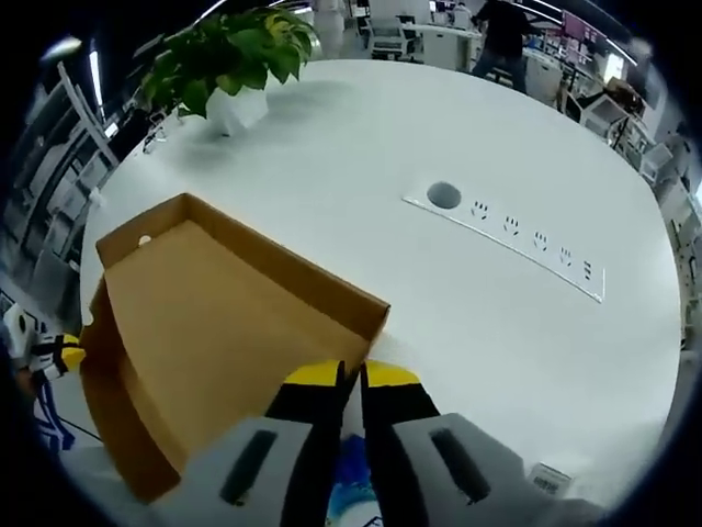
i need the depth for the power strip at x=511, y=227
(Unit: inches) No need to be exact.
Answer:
8 in
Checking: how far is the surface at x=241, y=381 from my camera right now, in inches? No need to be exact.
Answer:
6 in
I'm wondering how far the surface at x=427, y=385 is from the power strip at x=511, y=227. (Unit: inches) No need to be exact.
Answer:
7 in
